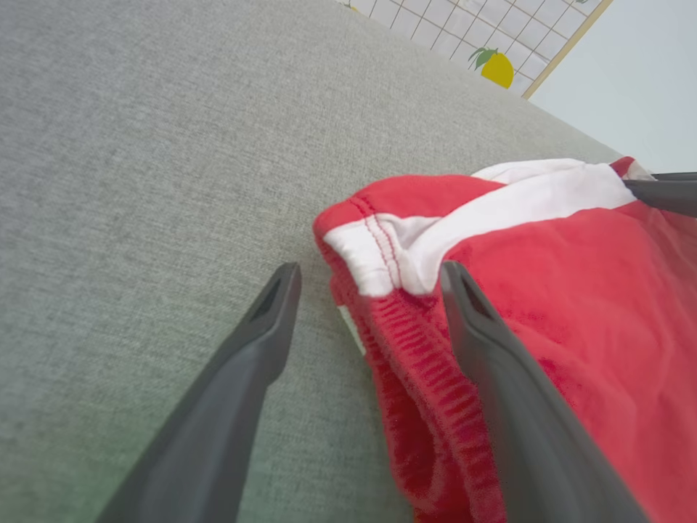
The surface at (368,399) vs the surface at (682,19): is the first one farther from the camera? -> Nope.
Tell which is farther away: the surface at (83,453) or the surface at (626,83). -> The surface at (626,83).
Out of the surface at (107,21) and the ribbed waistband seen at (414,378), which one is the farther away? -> The surface at (107,21).
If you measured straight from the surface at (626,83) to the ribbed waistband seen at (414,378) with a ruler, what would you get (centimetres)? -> 112.2 centimetres.
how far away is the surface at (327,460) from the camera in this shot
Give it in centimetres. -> 10.5 centimetres.
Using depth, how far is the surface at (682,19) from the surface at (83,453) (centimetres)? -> 117.7 centimetres.
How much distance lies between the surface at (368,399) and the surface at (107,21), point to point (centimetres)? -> 19.7 centimetres.
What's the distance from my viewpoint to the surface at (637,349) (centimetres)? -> 17.2 centimetres.
